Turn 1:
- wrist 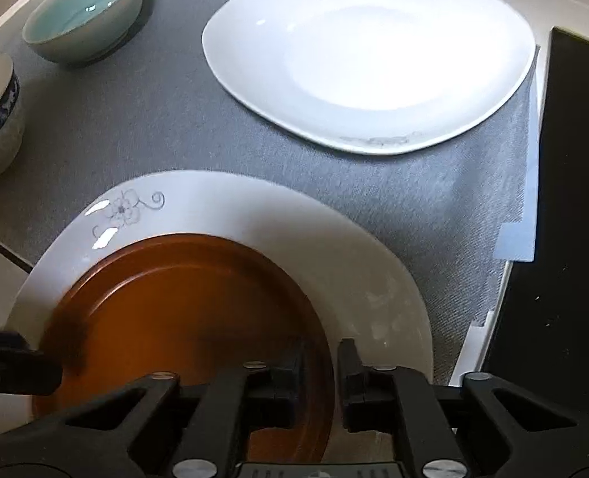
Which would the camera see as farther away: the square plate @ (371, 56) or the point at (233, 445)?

square plate @ (371, 56)

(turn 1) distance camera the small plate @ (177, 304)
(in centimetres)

17.0

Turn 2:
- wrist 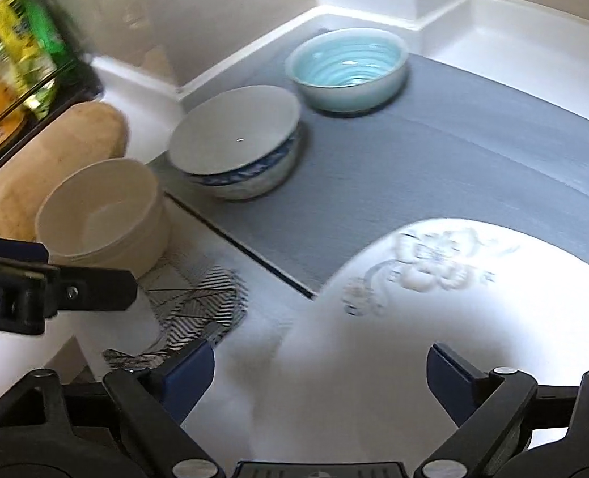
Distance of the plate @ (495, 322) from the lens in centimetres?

23.3

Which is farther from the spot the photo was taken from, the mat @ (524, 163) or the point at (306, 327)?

mat @ (524, 163)

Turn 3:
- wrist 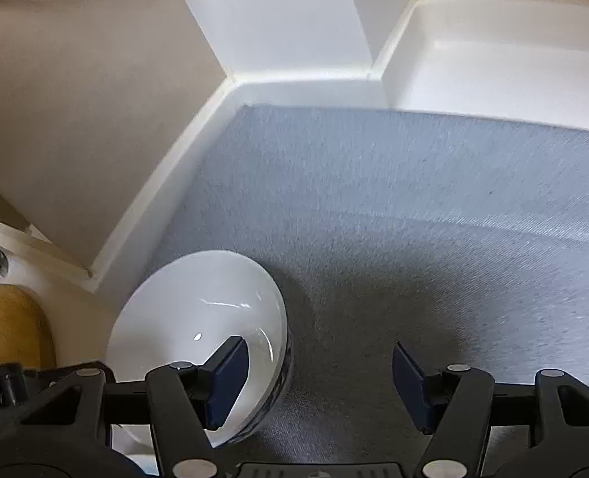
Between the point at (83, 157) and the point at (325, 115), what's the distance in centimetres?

20.9

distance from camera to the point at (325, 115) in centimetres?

36.8

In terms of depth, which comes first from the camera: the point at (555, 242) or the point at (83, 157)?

point at (555, 242)

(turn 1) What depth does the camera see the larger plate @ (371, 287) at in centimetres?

17.0

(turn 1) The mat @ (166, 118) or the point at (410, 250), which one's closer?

point at (410, 250)

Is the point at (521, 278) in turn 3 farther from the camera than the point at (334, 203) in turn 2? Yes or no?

no

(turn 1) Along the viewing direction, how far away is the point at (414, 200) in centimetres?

21.7

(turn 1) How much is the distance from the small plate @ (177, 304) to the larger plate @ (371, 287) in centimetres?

8.0

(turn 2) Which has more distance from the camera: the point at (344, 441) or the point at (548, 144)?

point at (548, 144)

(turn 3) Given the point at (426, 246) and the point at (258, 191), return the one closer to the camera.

point at (426, 246)

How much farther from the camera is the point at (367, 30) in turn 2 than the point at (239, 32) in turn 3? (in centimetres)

6.8

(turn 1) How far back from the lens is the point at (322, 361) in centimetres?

14.6

